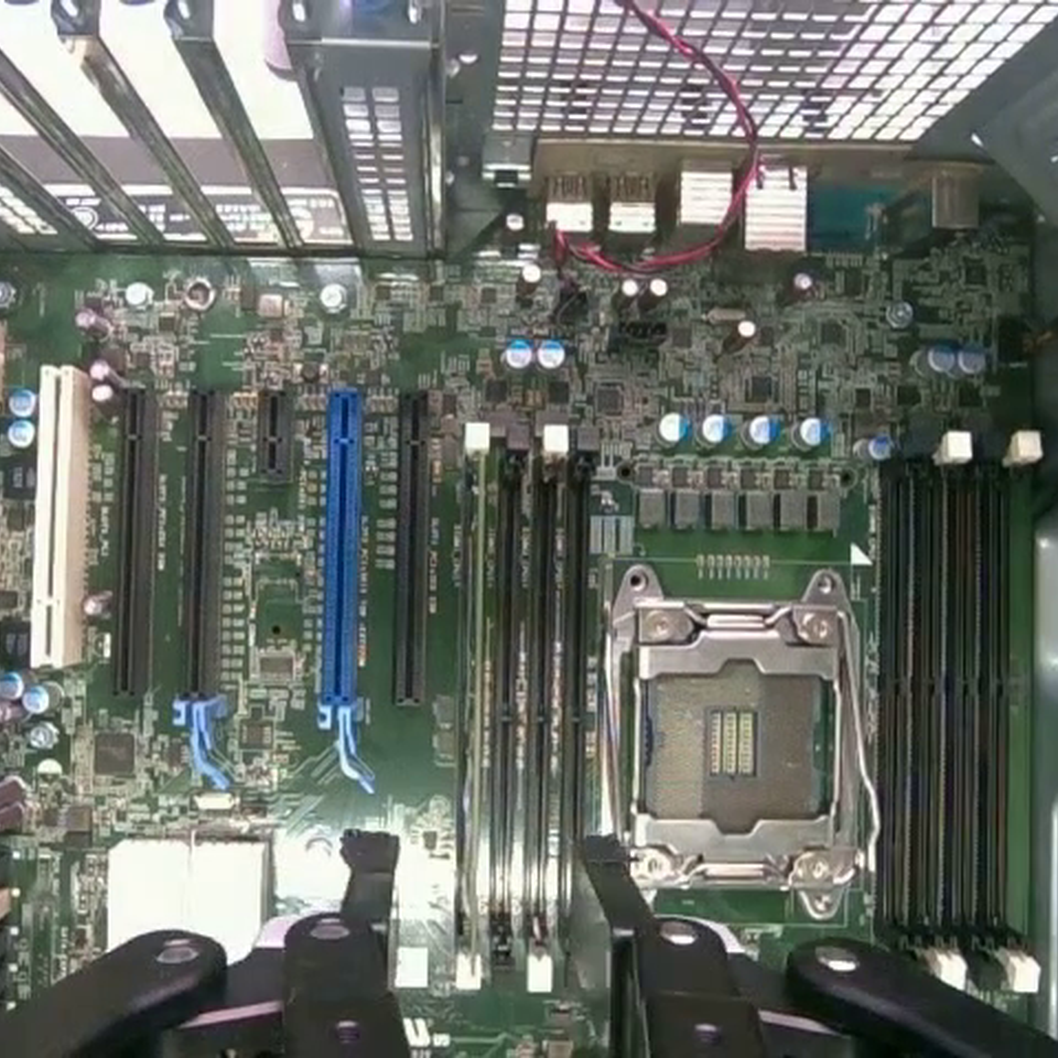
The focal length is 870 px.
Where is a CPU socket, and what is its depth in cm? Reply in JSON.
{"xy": [737, 783], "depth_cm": 25.3}
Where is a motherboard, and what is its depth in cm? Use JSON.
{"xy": [492, 560], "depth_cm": 25.7}
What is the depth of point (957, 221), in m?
0.24
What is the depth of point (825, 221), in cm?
25.3
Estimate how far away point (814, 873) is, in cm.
25.0
